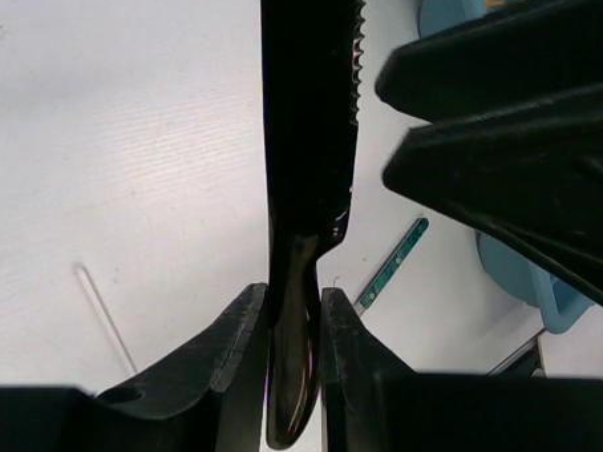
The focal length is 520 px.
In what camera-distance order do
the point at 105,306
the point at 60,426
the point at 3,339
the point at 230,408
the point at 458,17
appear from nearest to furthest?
the point at 60,426, the point at 230,408, the point at 3,339, the point at 105,306, the point at 458,17

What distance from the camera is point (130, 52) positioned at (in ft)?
1.184

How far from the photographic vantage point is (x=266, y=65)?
10.3 cm

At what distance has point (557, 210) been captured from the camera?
100 millimetres

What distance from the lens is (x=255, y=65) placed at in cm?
41.6

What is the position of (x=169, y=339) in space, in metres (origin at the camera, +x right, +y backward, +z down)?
(-0.096, -0.378, 0.083)

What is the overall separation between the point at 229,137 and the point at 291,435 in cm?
29.6

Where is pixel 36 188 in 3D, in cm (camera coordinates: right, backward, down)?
(-16.7, -32.9, -2.4)

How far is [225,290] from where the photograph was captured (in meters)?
0.403

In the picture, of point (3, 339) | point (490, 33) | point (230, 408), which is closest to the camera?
point (230, 408)

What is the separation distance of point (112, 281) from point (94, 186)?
6.5cm

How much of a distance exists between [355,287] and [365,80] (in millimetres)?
192

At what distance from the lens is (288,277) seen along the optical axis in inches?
5.02

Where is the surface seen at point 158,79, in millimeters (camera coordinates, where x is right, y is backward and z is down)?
(-101, -372, -104)

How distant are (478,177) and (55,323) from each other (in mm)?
315

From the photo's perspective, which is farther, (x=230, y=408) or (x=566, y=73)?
(x=566, y=73)

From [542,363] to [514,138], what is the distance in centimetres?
65.5

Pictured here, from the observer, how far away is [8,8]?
0.319 metres

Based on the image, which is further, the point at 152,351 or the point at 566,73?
the point at 152,351

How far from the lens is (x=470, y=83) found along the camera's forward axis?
4.93 inches

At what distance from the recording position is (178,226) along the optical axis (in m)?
0.381

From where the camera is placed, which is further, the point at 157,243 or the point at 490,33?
the point at 157,243

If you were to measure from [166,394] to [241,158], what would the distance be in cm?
34.8
